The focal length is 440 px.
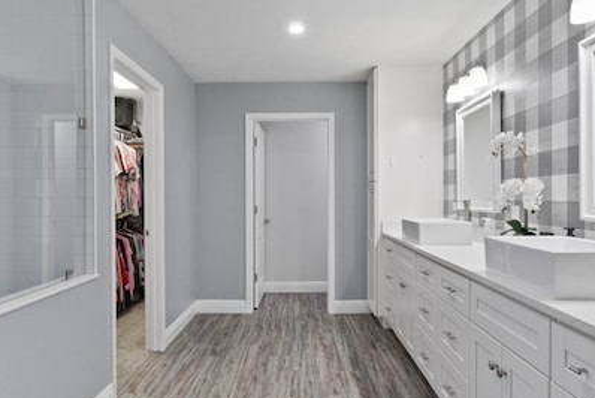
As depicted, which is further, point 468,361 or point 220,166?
point 220,166

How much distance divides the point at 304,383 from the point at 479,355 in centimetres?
136

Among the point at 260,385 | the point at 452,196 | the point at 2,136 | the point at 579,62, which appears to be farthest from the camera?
the point at 452,196

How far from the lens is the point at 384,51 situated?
3735 mm

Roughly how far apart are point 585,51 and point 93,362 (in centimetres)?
291

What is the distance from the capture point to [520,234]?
2301 millimetres

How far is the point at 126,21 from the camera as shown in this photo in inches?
113

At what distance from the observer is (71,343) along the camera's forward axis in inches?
86.3

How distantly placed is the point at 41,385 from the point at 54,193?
858 mm

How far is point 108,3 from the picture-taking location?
2.60m

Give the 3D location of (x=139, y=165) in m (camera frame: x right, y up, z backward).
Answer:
(-1.91, 0.41, -5.37)

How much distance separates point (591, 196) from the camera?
2016mm

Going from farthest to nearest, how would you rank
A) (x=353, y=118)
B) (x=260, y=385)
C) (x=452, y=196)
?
(x=353, y=118) > (x=452, y=196) > (x=260, y=385)

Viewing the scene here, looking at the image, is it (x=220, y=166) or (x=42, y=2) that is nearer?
(x=42, y=2)

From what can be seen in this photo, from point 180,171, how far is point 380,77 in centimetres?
207

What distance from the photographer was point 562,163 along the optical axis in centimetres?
224

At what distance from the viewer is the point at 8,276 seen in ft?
5.93

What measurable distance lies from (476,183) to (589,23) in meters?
1.51

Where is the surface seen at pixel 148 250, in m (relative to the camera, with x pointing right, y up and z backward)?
(-1.19, -0.41, -3.54)

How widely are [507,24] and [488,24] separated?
0.99 ft

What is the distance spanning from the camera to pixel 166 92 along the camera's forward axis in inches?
146

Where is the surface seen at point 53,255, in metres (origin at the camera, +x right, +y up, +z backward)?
(-1.16, -0.27, -2.11)
